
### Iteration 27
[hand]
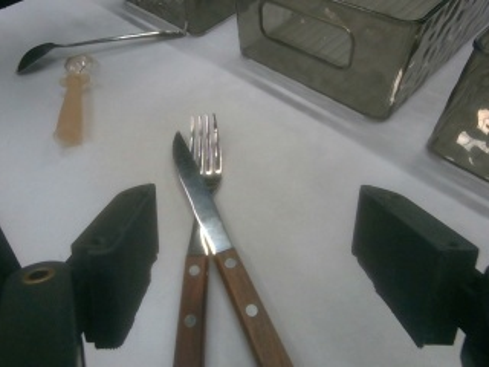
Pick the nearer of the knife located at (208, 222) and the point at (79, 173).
knife located at (208, 222)
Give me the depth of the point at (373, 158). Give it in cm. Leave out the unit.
23.0
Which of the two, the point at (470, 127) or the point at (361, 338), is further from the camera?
point at (470, 127)
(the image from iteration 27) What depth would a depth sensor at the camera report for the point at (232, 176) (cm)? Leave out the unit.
22.9

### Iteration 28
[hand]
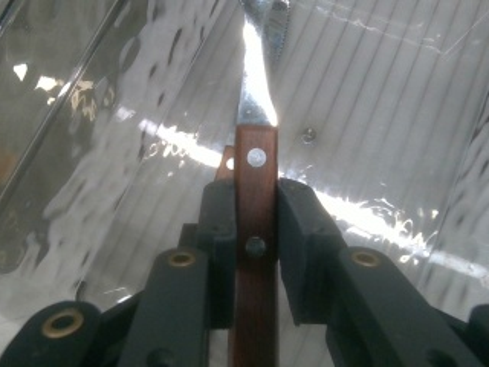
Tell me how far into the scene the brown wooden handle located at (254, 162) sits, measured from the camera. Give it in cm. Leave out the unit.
8.7
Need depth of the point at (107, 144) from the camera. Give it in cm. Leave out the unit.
13.6
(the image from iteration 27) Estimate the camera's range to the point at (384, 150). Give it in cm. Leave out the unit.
23.4
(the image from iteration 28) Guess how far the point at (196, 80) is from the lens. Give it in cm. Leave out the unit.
18.2
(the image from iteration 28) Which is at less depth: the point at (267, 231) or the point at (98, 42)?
point at (267, 231)
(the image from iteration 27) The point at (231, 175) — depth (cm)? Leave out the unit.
23.1
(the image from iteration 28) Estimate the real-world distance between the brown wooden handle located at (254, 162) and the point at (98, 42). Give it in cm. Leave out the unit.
6.8
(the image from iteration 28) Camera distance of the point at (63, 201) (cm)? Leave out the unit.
12.2
